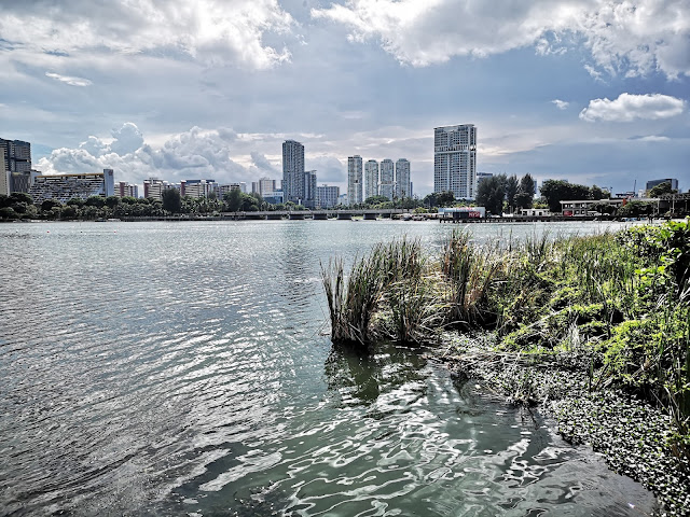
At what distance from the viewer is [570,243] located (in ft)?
54.6

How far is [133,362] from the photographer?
358 inches

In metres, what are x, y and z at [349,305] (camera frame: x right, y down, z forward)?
(0.11, 1.08, 9.99)

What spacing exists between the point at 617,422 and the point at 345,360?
497 centimetres

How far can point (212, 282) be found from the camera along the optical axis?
1981 cm

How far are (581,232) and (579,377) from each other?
183ft

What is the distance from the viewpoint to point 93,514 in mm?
4406

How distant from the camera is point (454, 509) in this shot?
14.6ft

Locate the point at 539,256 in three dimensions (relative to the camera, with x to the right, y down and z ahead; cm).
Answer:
(611, -5, 1361)

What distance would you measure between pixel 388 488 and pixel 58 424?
495 centimetres

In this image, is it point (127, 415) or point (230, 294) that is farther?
point (230, 294)

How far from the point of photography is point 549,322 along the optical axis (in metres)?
8.86

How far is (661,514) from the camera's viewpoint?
4.09 meters

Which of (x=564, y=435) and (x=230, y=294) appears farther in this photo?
(x=230, y=294)

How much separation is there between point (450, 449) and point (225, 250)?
34455mm

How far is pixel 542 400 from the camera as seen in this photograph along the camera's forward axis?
262 inches

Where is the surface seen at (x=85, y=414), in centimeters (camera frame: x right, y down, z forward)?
(-403, 242, 674)

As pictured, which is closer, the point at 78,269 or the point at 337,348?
the point at 337,348

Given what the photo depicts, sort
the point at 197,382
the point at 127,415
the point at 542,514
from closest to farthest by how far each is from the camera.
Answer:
the point at 542,514
the point at 127,415
the point at 197,382

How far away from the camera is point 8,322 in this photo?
1247cm

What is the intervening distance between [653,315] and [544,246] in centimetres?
976

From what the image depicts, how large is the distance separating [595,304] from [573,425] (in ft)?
11.0

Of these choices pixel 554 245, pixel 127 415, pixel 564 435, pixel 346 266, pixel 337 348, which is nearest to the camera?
pixel 564 435
